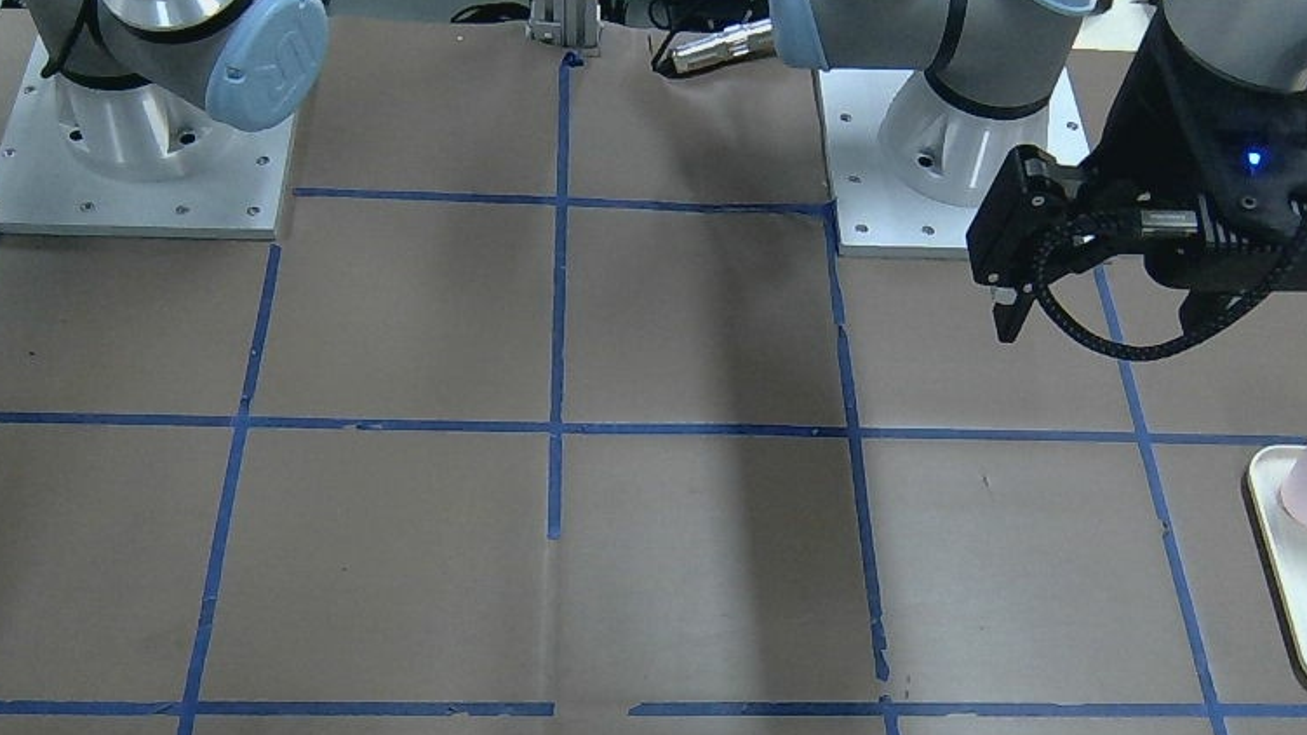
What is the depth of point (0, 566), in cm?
89.3
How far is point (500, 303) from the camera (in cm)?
103.1
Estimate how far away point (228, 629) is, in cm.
87.0
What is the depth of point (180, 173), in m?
1.062
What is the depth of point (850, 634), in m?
0.896
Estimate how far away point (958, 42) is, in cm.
95.8
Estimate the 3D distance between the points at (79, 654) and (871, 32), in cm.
75.4
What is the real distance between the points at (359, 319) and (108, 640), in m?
0.330
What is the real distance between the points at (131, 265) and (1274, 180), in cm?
90.9
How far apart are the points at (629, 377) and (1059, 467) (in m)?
0.356
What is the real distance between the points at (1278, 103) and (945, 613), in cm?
52.9
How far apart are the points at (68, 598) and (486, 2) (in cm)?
167.7
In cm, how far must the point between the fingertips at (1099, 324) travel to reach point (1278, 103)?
17.2
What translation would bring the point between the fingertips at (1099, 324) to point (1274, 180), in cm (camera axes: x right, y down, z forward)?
-0.4, -2.0, -17.2
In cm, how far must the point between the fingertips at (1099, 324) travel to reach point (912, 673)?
35.6
